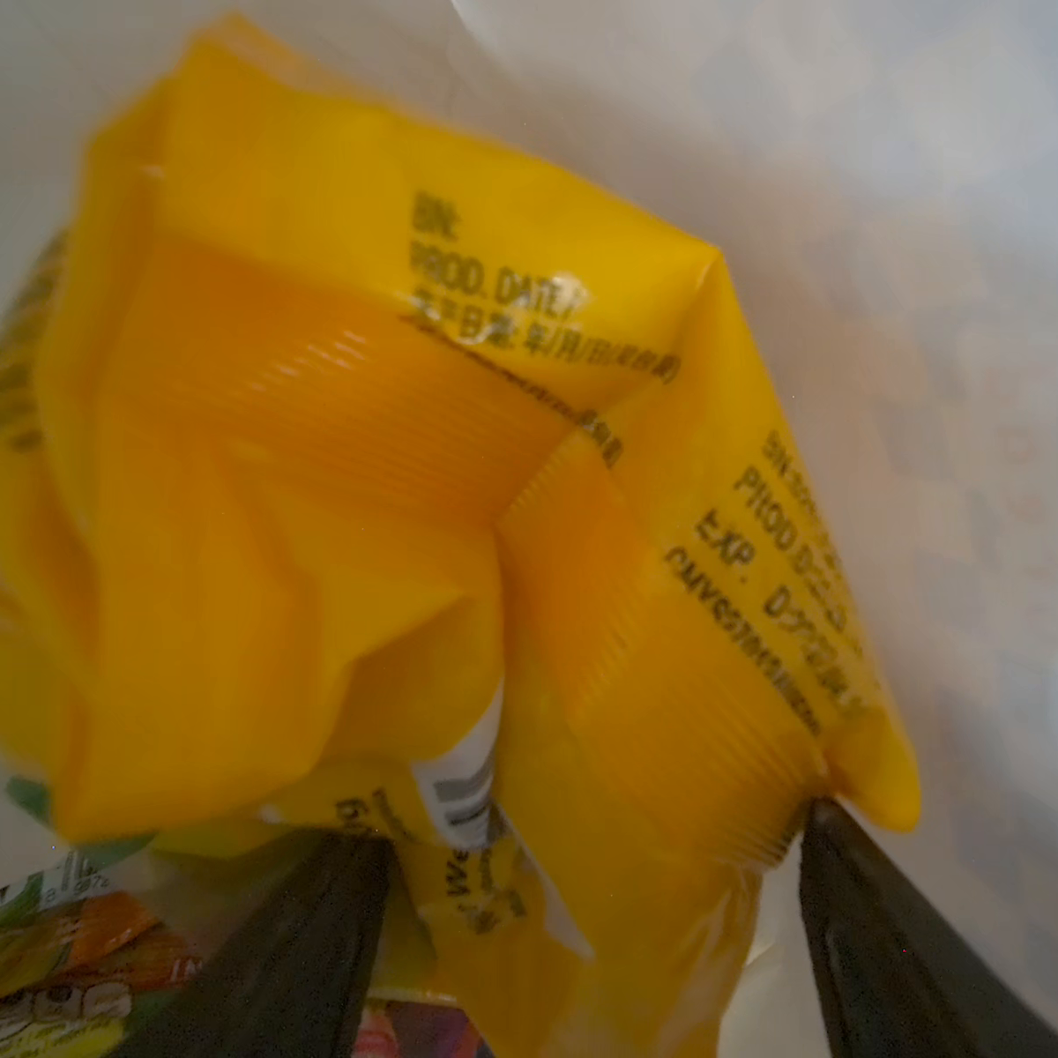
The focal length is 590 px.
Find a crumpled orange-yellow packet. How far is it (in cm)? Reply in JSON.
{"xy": [318, 513], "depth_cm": 5.9}
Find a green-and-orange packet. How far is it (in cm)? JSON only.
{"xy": [5, 963], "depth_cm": 12.0}
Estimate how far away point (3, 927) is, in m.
0.122
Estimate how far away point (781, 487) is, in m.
0.074
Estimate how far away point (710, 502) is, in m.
0.071
